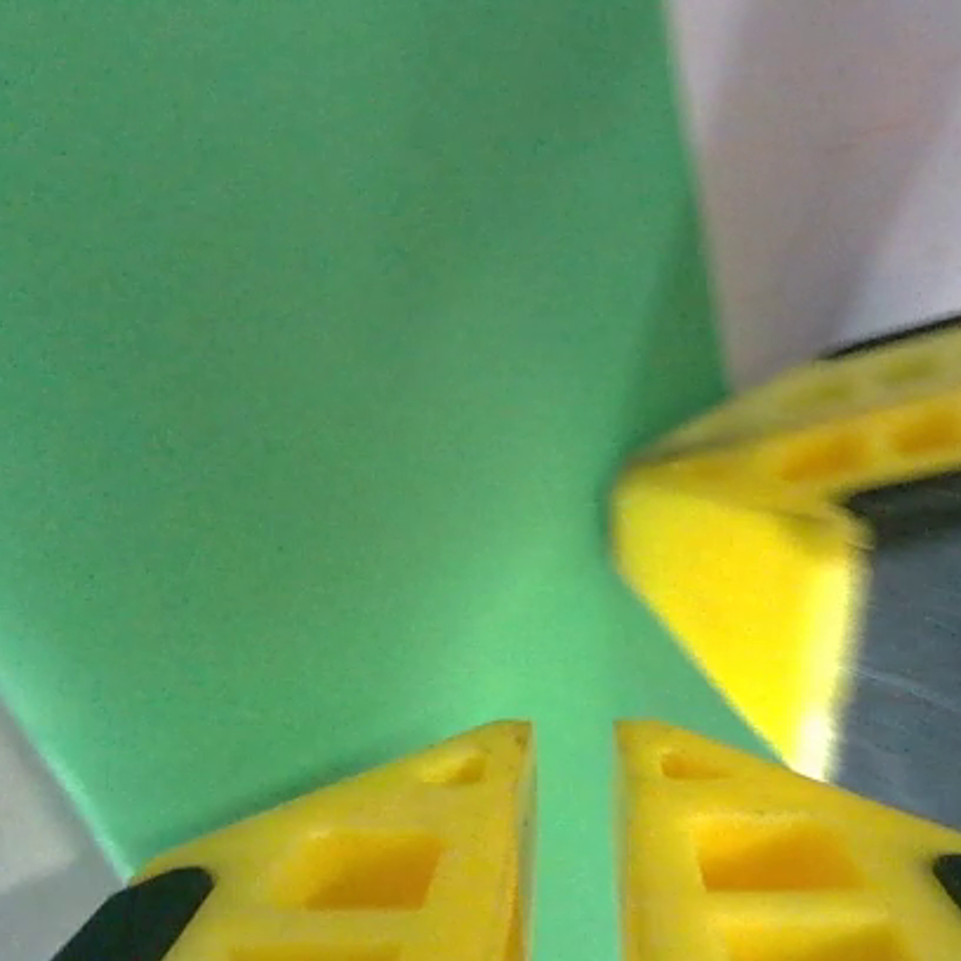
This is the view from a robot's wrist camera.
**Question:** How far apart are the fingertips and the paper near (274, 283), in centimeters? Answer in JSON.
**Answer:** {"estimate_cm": 5.6}

